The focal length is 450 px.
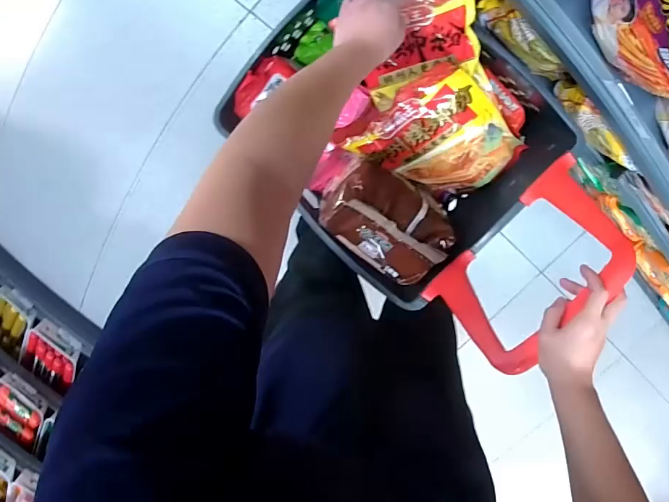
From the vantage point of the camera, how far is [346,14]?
488 millimetres

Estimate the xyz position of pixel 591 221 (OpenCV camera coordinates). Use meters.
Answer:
(0.307, -0.042, 0.476)

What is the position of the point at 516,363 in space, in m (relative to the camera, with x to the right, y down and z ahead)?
(0.213, 0.134, 0.486)

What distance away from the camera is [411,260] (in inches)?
25.97

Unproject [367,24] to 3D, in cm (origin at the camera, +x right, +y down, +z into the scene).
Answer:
(1.9, -25.7, 46.4)

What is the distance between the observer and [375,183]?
2.032 feet

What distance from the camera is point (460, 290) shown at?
619mm

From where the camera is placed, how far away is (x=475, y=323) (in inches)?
21.58

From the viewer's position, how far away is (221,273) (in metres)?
0.218

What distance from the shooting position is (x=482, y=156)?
0.630 meters

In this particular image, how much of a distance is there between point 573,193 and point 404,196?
0.237 meters

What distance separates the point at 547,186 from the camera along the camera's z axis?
1.886 feet

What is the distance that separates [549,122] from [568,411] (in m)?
0.439

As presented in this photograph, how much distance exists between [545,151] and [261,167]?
1.668 feet

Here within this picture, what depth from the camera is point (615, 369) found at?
1.603m
